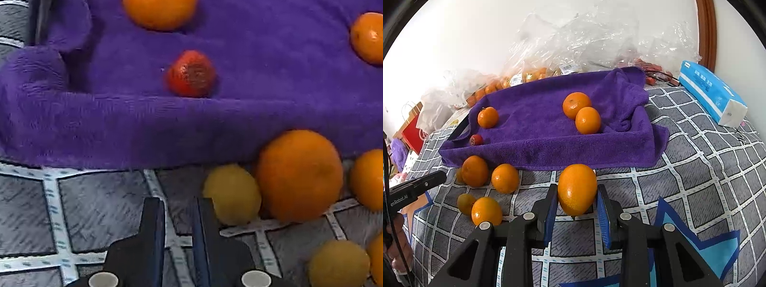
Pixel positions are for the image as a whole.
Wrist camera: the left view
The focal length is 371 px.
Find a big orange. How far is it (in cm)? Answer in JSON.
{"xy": [298, 175], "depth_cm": 14.2}
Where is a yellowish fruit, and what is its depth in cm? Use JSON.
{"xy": [232, 194], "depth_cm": 14.2}
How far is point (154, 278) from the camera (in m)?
0.08
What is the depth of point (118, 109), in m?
0.13
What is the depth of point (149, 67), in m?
0.19
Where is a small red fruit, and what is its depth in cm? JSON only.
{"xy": [192, 71], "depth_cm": 17.3}
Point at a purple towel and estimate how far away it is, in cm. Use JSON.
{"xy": [271, 81], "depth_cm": 21.4}
